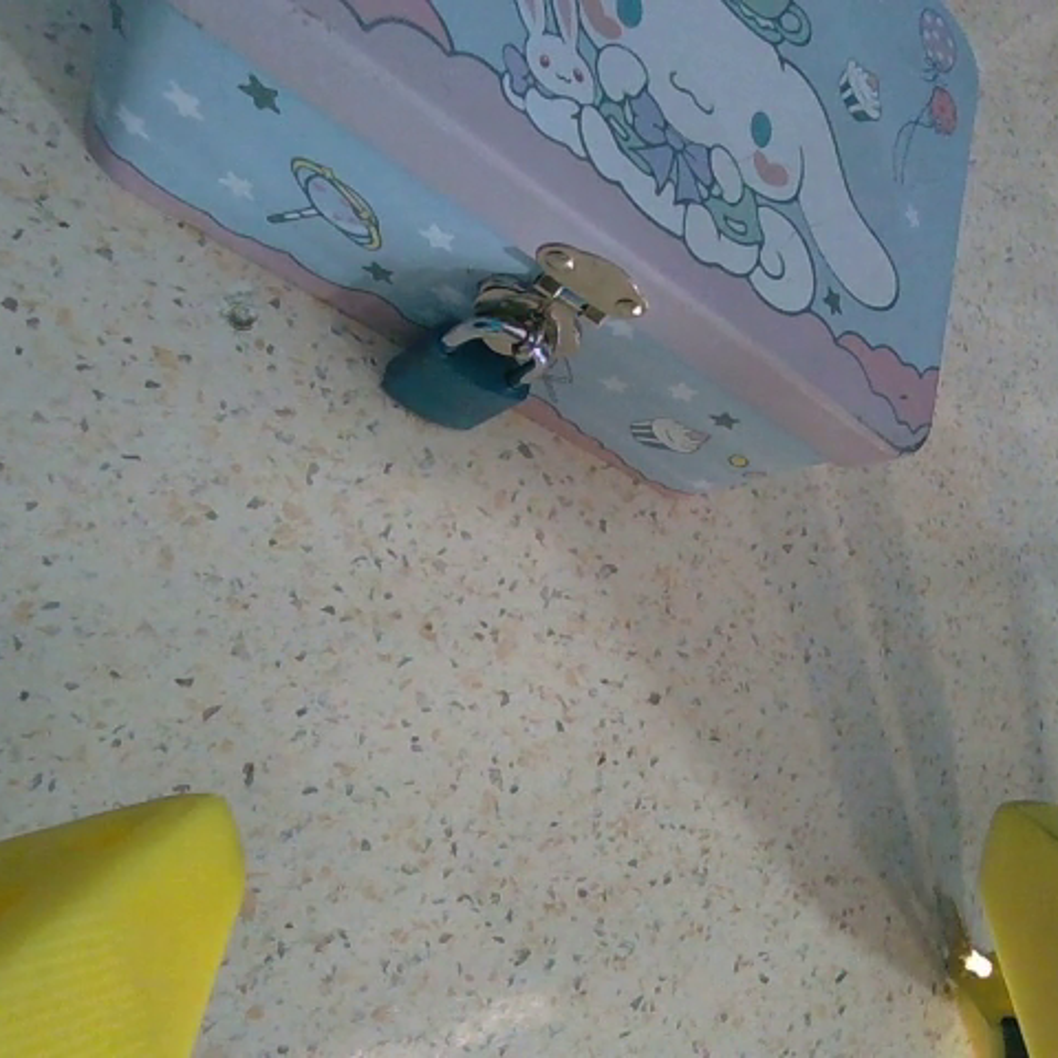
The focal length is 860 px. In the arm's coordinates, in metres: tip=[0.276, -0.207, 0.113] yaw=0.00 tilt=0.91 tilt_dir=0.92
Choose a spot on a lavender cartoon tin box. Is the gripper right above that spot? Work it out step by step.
Lavender cartoon tin box: at (554, 155)
Spot straight below the gripper: (297, 777)
Gap right in the picture ≈ 0.008 m
Gap up in the picture ≈ 0.101 m
Picture right, in the arm's axes = (cos(yaw), sin(yaw)) = (cos(0.00), sin(0.00)) = (1.000, 0.000)
Picture up, in the arm's axes = (-sin(yaw), cos(yaw)) = (0.000, 1.000)
Move = gap right · picture right + gap up · picture up = 0.008 · (1.000, 0.000) + 0.101 · (0.000, 1.000) = (0.008, 0.101) m
Goal = tip + move = (0.276, -0.207) + (0.008, 0.101) = (0.284, -0.106) m
Distance to move = √(0.008² + 0.101²) = 0.101 m
Lined up (within 0.02 m)? 0.101 ≥ 0.02, so no
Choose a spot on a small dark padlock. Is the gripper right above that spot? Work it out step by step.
Small dark padlock: at (461, 375)
Spot straight below the gripper: (297, 777)
Gap right in the picture ≈ 0.019 m
Gap up in the picture ≈ 0.081 m
Picture right, in the arm's axes = (cos(yaw), sin(yaw)) = (cos(0.00), sin(0.00)) = (1.000, 0.000)
Picture up, in the arm's axes = (-sin(yaw), cos(yaw)) = (0.000, 1.000)
Move = gap right · picture right + gap up · picture up = 0.019 · (1.000, 0.000) + 0.081 · (0.000, 1.000) = (0.019, 0.081) m
Goal = tip + move = (0.276, -0.207) + (0.019, 0.081) = (0.295, -0.126) m
Distance to move = √(0.019² + 0.081²) = 0.083 m
Lined up (within 0.02 m)? 0.083 ≥ 0.02, so no
